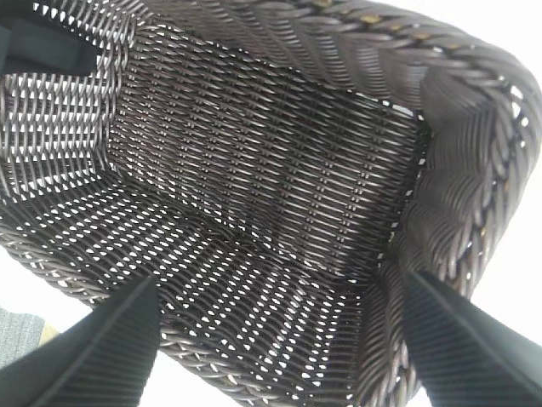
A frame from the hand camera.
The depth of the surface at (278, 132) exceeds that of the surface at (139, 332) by 19.6 centimetres.
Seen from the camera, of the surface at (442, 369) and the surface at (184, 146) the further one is the surface at (184, 146).
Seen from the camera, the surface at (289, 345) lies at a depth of 24.6 centimetres.
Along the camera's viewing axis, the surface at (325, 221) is 29.5 centimetres out.
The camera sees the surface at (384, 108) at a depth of 27.6 centimetres.
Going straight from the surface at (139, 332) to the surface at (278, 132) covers 21.5 centimetres.
